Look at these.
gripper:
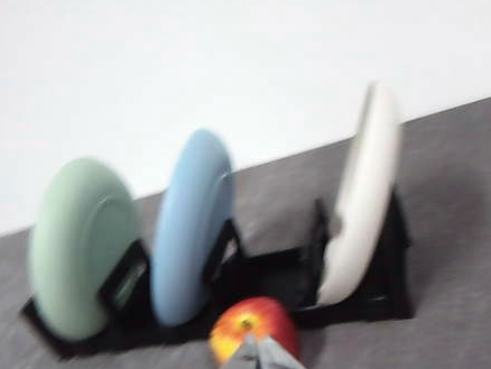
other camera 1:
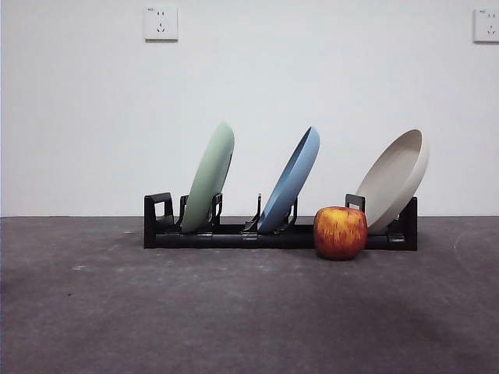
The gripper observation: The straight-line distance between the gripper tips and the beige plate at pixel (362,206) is 23 centimetres.
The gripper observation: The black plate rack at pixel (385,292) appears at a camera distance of 43 centimetres.
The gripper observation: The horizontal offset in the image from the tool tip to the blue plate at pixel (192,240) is 5 centimetres left.
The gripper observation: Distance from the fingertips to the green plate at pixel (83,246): 38 centimetres.
